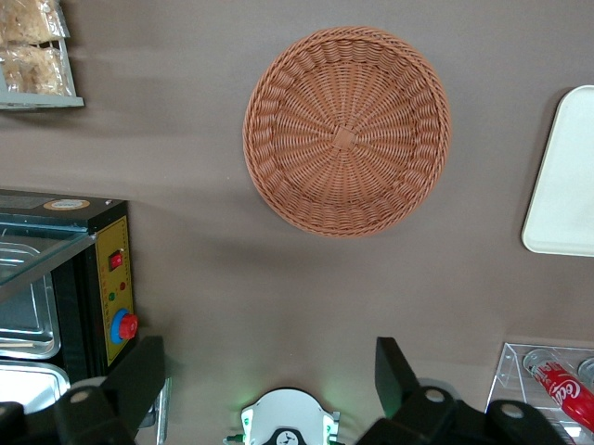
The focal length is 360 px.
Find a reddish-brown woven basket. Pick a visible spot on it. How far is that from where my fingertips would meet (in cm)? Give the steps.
Where the fingertips would meet: pixel (272, 342), depth ≈ 16.3 cm
Reddish-brown woven basket: pixel (347, 122), depth ≈ 54.7 cm
Forward = object depth − fingertip depth = 54.7 − 16.3 = 38.4 cm
Right of the fingertips ≈ 8.5 cm
Down from the fingertips ≈ -21.1 cm
Distance = √(forward² + right² + down²) = √(38.4² + 8.5² + (-21.1)²) = 44.6 cm
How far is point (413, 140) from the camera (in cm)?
54.5
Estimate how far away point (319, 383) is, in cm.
71.0
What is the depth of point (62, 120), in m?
0.57
